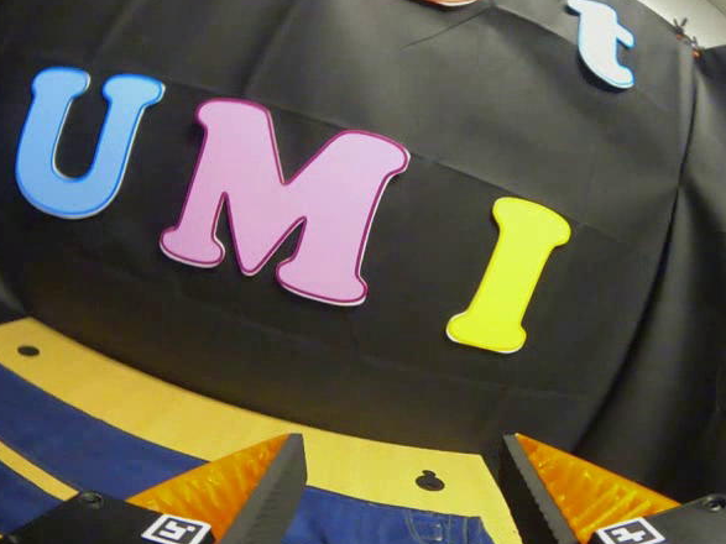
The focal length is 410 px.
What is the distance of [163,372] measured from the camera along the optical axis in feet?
2.14

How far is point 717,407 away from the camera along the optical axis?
0.49 metres

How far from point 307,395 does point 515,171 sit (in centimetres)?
57.2

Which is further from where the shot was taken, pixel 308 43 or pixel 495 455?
pixel 495 455

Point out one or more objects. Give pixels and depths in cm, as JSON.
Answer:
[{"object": "table", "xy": [375, 469], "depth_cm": 61.5}]

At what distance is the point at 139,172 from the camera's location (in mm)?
575

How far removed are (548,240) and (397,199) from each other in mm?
279

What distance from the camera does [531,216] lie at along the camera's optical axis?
62.5cm

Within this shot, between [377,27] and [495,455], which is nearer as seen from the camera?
[377,27]

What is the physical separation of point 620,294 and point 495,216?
1.140ft

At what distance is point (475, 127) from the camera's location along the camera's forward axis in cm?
59.9

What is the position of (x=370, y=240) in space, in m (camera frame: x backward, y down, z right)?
(-0.615, -0.056, 0.011)

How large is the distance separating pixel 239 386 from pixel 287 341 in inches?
5.56

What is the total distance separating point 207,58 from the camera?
550 mm

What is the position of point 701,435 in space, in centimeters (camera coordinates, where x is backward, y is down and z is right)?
(-49.9, 38.1, 65.4)

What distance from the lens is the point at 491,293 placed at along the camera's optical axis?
642 millimetres

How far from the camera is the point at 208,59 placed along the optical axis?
0.55 metres
